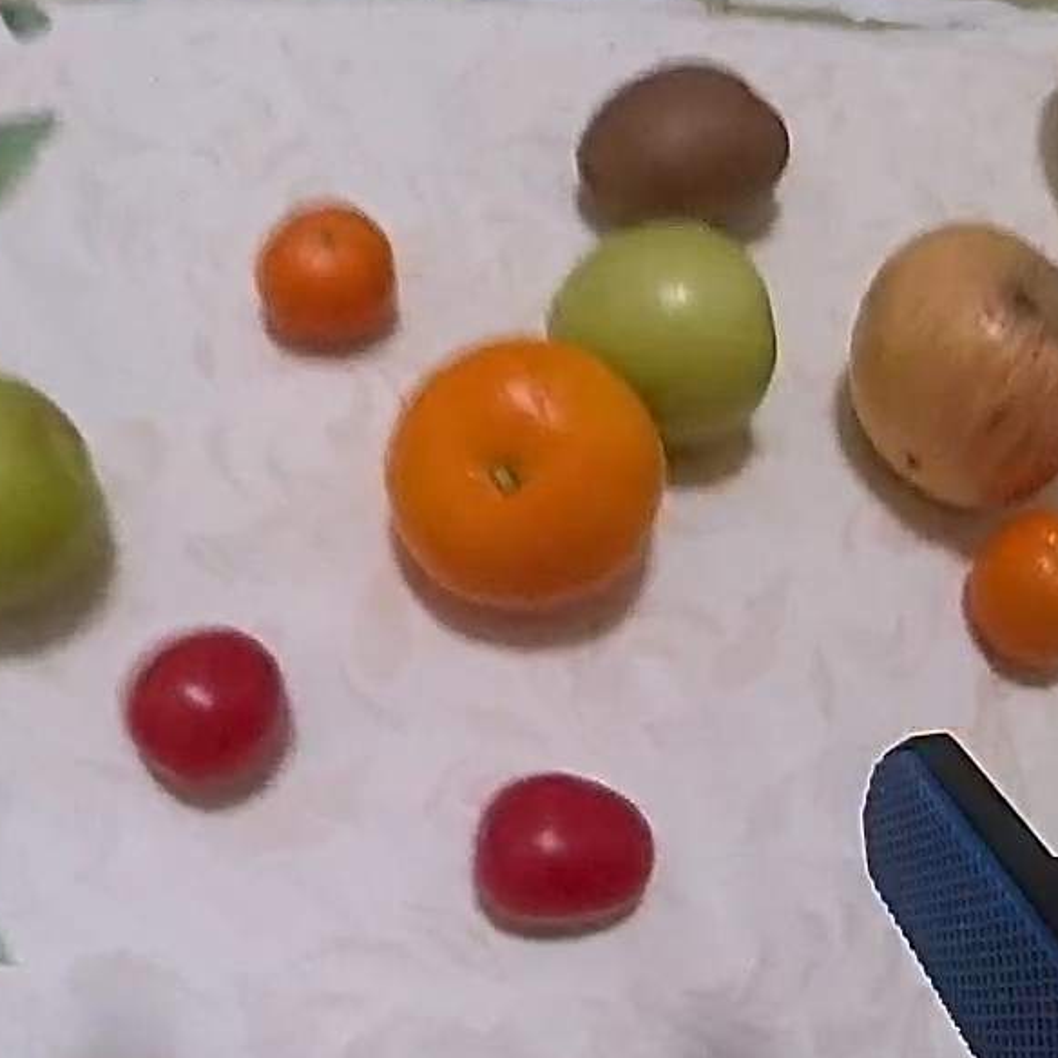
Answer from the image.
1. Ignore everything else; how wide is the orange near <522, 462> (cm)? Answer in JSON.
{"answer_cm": 5.7}
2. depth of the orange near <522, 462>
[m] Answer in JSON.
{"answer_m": 0.217}
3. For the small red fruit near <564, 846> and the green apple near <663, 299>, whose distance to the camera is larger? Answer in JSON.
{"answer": "green apple"}
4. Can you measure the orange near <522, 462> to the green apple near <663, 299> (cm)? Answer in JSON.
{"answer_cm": 5.4}
